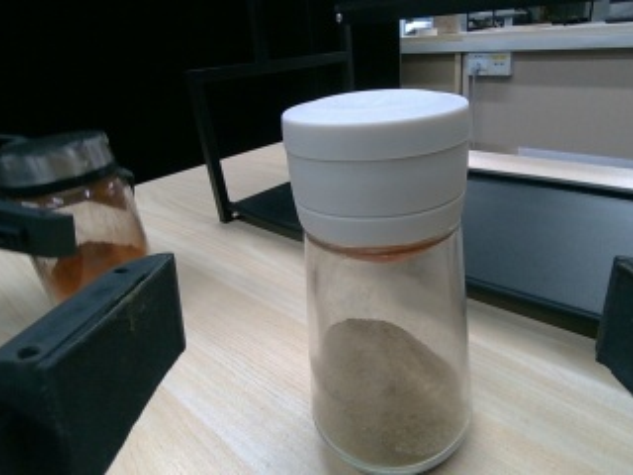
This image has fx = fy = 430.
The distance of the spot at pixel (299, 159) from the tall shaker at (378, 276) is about 4 centimetres.
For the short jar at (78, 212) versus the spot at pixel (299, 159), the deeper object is the short jar at (78, 212).
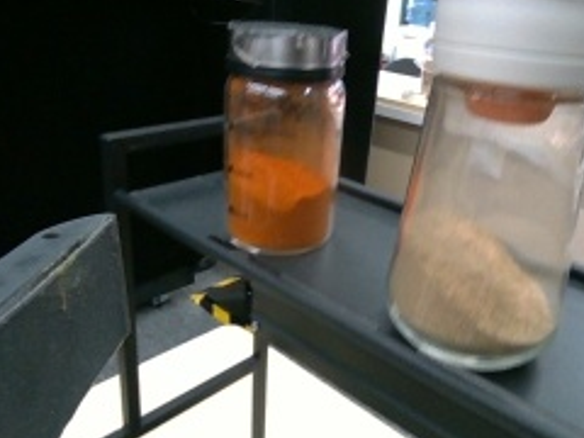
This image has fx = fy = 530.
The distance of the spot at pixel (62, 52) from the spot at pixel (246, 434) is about 102 centimetres.
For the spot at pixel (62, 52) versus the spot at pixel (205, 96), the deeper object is the spot at pixel (205, 96).
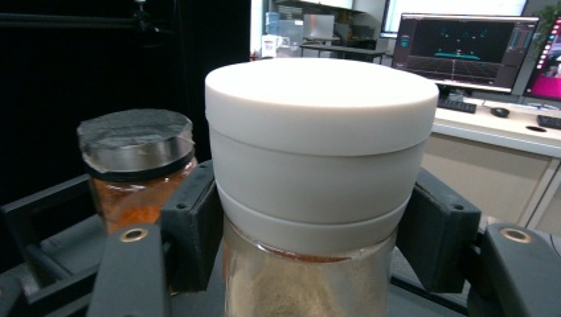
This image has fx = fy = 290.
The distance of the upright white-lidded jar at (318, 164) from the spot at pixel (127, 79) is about 143 centimetres.
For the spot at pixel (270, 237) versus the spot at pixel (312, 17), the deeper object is the spot at pixel (312, 17).
